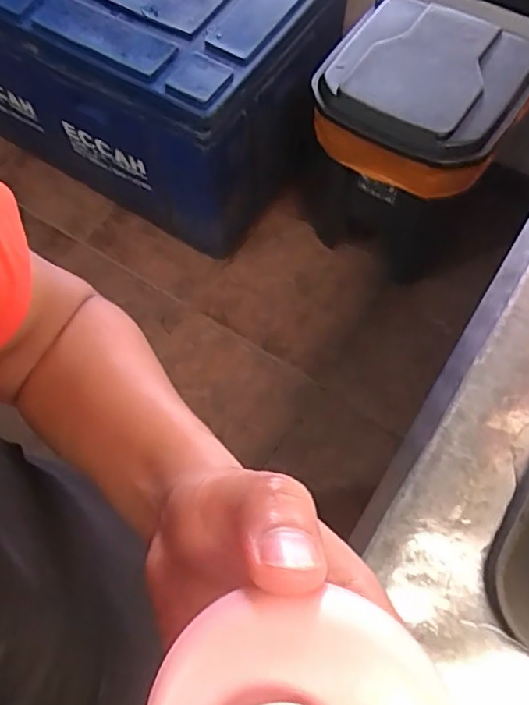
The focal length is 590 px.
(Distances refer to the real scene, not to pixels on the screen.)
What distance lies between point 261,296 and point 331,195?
373mm

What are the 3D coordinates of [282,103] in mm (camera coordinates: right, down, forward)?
(43, -629, 1465)

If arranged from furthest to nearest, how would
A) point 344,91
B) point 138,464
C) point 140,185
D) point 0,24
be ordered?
point 140,185, point 0,24, point 344,91, point 138,464

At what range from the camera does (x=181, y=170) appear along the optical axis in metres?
1.281

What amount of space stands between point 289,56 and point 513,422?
3.464 feet

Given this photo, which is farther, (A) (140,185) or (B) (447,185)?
(A) (140,185)

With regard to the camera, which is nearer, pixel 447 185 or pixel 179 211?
pixel 447 185

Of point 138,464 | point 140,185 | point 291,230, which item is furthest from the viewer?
point 291,230

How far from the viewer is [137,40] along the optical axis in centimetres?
112.5

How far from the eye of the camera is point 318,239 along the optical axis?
5.257 feet

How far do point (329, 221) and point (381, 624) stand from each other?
1.564 m

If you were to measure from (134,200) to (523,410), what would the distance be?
3.729ft

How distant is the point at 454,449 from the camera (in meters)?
0.649

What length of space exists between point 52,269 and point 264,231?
125.5cm

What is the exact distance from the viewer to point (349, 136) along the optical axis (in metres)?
1.171

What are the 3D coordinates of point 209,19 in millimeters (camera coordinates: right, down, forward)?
(-112, -678, 1167)

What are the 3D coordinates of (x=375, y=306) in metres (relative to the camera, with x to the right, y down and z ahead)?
(0.283, -0.122, 1.529)

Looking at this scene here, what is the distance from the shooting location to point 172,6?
46.34 inches

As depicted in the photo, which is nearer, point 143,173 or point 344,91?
point 344,91

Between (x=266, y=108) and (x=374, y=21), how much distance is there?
1.142 feet

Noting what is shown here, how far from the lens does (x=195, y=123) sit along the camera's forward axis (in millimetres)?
1143

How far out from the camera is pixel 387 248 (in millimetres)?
1545

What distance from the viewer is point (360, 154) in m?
1.215
